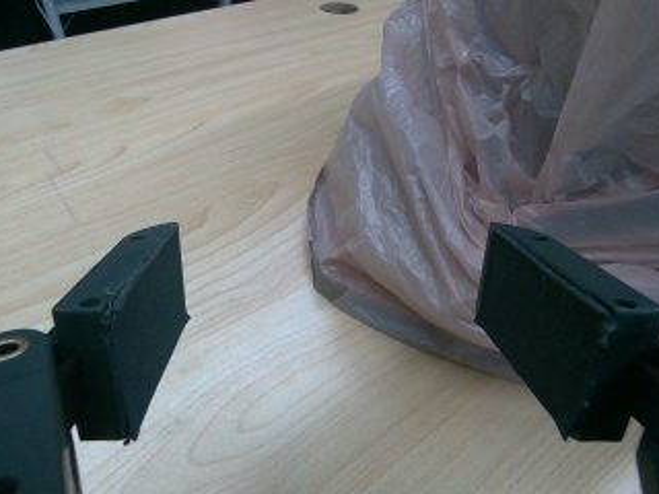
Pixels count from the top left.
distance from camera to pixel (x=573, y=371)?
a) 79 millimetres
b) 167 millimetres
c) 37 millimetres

a

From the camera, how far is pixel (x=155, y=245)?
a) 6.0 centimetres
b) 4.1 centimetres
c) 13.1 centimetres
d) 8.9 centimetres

d

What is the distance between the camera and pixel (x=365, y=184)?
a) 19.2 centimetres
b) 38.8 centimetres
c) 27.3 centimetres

a

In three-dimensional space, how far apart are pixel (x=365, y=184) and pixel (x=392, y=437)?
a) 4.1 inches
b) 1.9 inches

a

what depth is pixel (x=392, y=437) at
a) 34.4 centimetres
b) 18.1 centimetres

b

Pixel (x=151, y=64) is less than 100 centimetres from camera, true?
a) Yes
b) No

a

